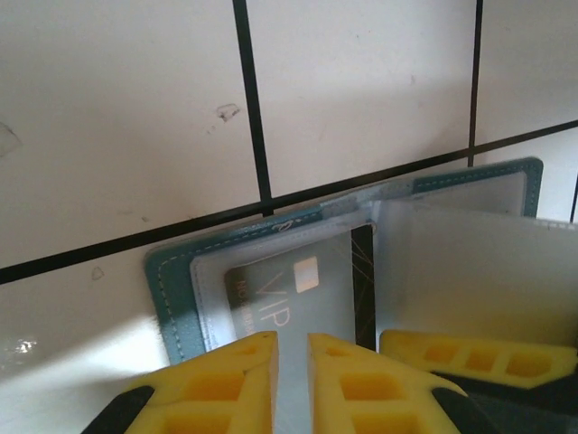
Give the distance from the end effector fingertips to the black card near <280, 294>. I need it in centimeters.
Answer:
2.9 centimeters
